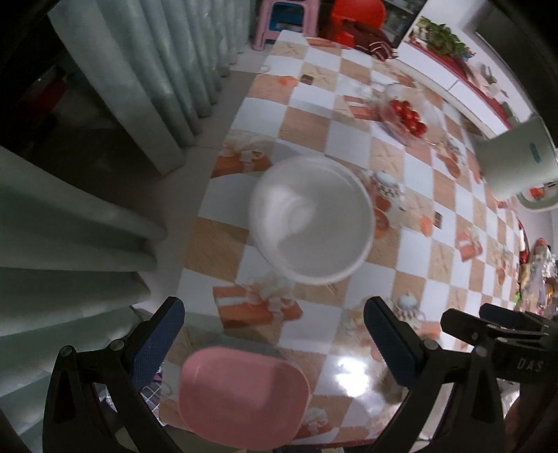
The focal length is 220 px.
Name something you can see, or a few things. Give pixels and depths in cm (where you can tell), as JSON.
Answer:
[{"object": "pale green pitcher", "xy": [515, 161]}, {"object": "table", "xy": [351, 136], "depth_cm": 26.9}]

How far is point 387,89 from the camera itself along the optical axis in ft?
0.788

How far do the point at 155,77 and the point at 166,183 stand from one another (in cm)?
47.7

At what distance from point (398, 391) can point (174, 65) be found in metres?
0.911

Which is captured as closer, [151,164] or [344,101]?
[344,101]

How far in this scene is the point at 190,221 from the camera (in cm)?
79.0

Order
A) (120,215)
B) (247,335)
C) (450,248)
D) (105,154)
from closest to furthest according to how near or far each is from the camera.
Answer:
(247,335), (450,248), (120,215), (105,154)

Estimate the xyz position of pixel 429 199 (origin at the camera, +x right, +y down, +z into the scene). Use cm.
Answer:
(24.4, -5.9, 27.0)

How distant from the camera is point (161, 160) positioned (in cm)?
69.0

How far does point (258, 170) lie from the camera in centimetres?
24.8

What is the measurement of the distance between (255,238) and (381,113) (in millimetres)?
274

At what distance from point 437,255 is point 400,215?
0.311ft

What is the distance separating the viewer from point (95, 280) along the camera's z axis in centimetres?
43.7

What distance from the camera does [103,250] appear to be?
0.440m

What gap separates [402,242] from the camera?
0.257 metres

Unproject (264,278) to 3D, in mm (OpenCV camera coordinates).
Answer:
(-10, 45, 235)

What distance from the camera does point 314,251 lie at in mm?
239

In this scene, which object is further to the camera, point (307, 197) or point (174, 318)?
point (307, 197)
